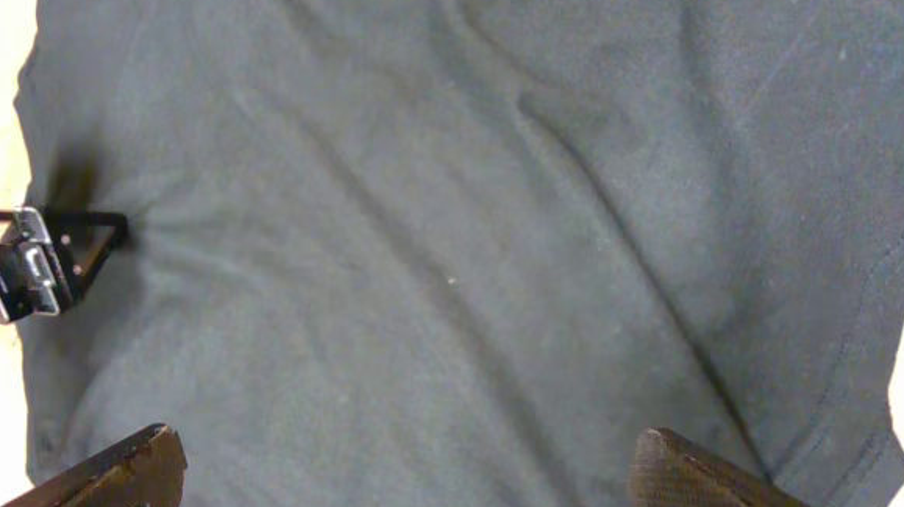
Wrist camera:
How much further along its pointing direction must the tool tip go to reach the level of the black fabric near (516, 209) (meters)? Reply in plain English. Still 0.176 m.
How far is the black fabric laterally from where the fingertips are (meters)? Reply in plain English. Best guess: 0.055 m to the right.
